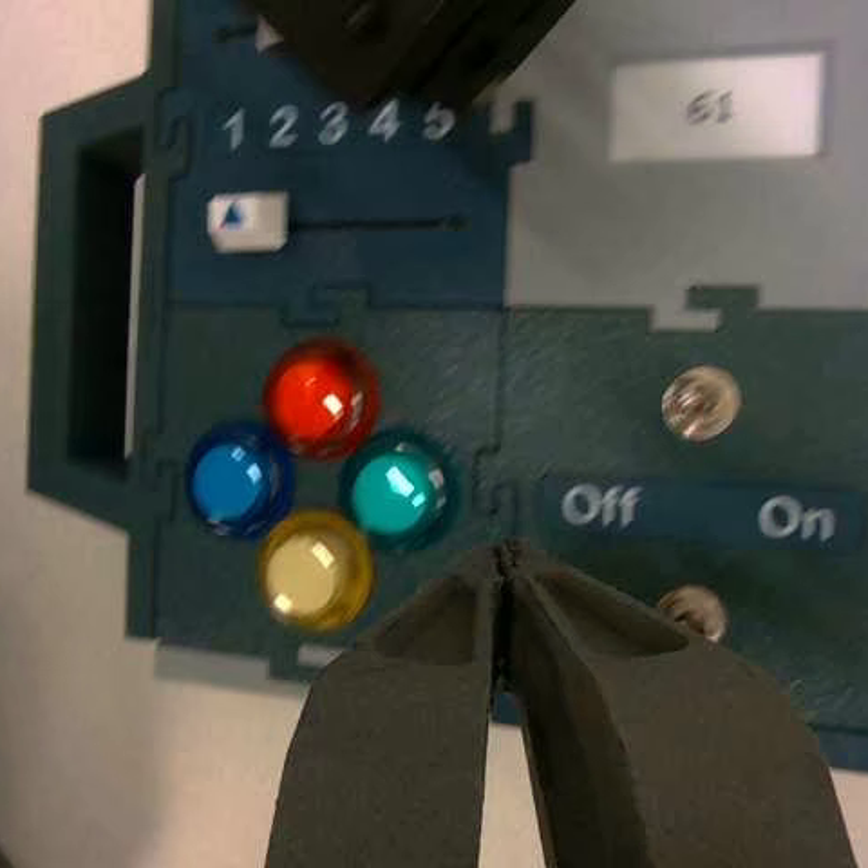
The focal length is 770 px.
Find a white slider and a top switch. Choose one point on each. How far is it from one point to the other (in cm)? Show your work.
White slider: at (245, 219), depth ≈ 20.4 cm
Top switch: at (702, 402), depth ≈ 18.9 cm
Offset across the image ≈ 12.6 cm
Depth offset = 20.4 − 18.9 = 1.5 cm
Straight-line distance = √(offset across the image² + depth offset²) = √(12.6² + 1.5²) = 12.7 cm
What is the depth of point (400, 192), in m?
0.21
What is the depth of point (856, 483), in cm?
18.0
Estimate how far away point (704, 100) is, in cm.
19.0
